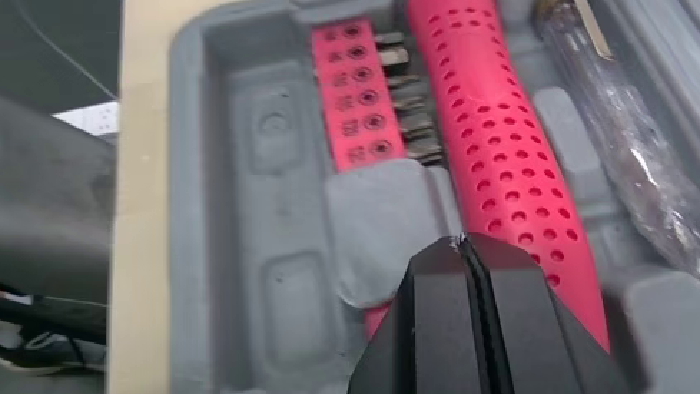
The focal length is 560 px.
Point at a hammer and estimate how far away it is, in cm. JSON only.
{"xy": [506, 155], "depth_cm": 12.0}
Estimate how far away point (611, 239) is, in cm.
12.1
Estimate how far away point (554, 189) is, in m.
0.117
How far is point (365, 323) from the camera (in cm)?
11.0
